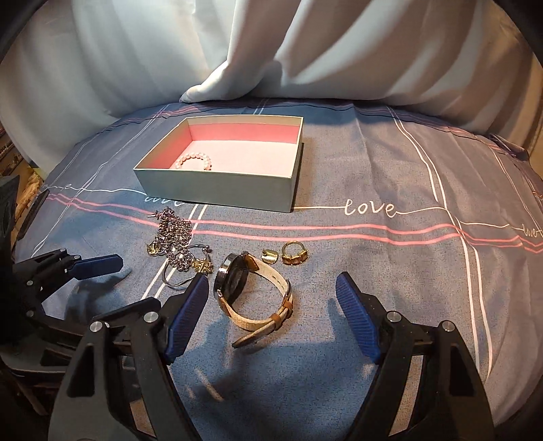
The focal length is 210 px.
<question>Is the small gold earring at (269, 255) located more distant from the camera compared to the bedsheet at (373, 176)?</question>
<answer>no</answer>
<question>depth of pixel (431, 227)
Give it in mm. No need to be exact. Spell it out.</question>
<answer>one hundred seventy-eight millimetres</answer>
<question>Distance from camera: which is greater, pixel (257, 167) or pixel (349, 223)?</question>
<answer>pixel (257, 167)</answer>
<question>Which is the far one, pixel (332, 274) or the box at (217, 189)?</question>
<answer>the box at (217, 189)</answer>
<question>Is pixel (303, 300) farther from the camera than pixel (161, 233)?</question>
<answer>no</answer>
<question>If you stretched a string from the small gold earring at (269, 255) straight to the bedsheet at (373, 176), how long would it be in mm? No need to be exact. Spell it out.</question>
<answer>one hundred seventy millimetres</answer>
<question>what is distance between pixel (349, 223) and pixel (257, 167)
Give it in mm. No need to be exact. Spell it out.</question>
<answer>one hundred forty-six millimetres</answer>
